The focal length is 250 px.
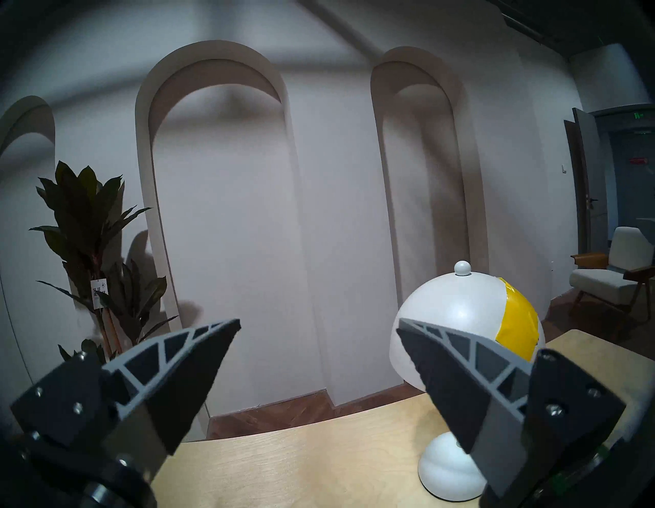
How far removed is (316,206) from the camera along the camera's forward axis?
1.55 metres

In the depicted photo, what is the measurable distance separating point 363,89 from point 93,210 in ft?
5.50

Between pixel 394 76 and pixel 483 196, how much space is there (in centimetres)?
118.5

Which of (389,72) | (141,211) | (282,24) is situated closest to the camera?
(141,211)

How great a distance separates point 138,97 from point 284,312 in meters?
1.59

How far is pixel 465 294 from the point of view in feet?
0.79

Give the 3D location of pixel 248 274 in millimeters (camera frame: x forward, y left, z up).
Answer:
(1574, 501, -123)

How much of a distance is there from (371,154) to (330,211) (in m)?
0.48

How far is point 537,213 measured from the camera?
6.831 ft

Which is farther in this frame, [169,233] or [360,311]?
[360,311]

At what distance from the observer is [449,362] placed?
7.7 centimetres

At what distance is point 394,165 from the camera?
1.83 metres

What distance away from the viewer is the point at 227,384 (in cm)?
159.1

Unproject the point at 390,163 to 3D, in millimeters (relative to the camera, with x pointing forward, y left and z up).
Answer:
(1822, -483, 689)

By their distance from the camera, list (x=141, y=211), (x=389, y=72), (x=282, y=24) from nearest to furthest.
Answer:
(x=141, y=211)
(x=282, y=24)
(x=389, y=72)

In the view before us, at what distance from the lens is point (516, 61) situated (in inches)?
74.47

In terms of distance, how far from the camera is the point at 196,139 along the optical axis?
4.667 ft

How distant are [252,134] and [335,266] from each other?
39.30 inches

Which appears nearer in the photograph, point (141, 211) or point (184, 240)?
point (141, 211)

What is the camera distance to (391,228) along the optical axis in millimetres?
1863

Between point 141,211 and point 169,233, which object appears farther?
point 169,233

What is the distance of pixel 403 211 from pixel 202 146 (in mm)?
1469

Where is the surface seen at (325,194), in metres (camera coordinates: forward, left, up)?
(1.562, 0.003, 0.386)
